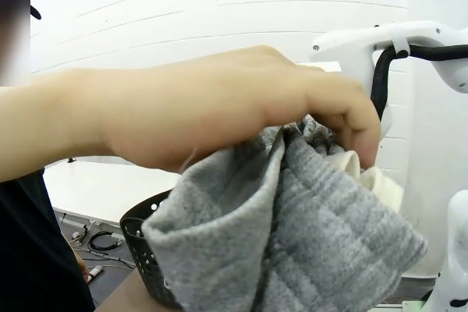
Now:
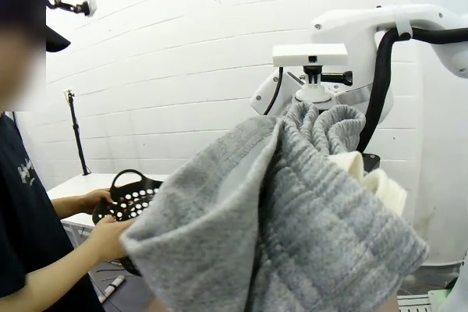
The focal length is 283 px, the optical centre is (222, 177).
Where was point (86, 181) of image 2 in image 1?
[71, 168]
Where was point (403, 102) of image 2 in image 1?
[393, 111]
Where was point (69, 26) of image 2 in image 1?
[69, 14]
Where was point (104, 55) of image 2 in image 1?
[100, 45]
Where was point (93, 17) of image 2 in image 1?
[92, 7]
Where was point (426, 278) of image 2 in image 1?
[406, 290]
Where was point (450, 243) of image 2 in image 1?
[433, 257]
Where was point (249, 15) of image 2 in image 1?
[245, 15]
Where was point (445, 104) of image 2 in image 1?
[436, 116]
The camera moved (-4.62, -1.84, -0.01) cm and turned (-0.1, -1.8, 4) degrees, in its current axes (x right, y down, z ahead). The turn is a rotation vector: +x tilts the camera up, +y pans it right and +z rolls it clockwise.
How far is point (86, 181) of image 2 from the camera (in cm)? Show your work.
In image 1: (71, 168)
Lens distortion: too large to triangulate
Estimated depth ~ 155.2 cm
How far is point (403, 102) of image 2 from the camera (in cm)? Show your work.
In image 1: (393, 111)
Lens distortion: too large to triangulate
Estimated depth ~ 135.9 cm
